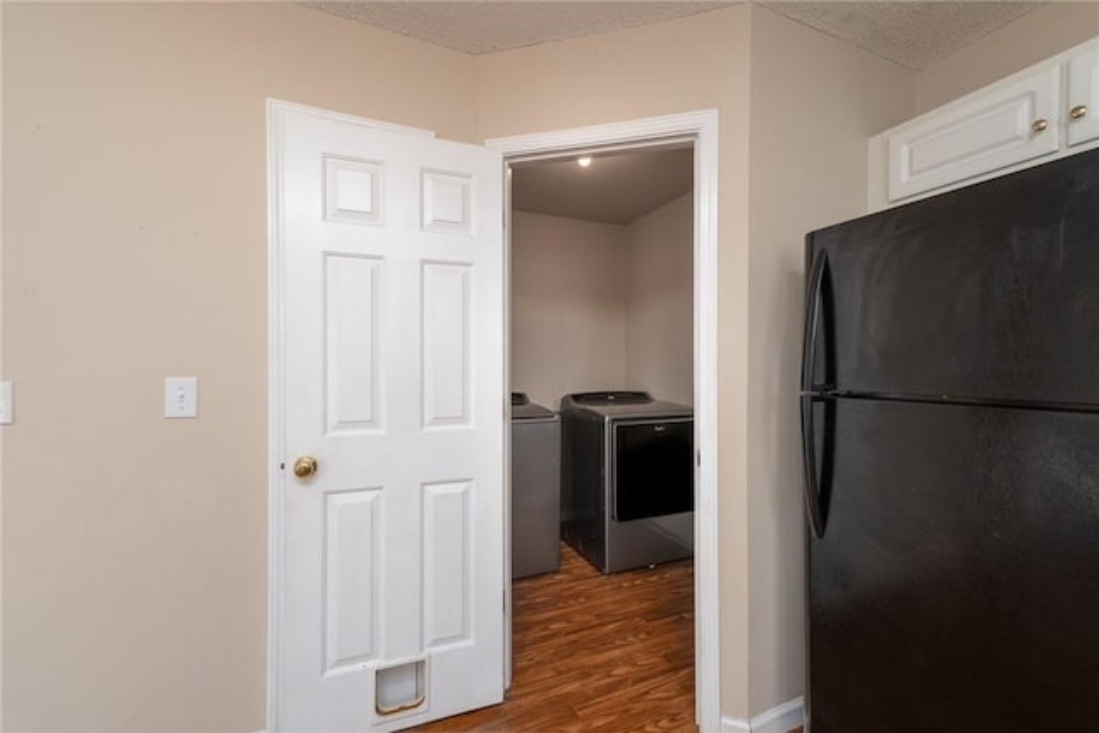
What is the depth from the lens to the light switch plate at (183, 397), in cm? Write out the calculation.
Edge pixels: (181, 376), (181, 418)
Actual size across the view ≈ 12.2 cm
Size in the image = 418 - 376 = 42 px
Focal length ≈ 470 px
Depth = focal length · actual size / size in the image = 470 · 12.2 / 42 = 136.5 cm
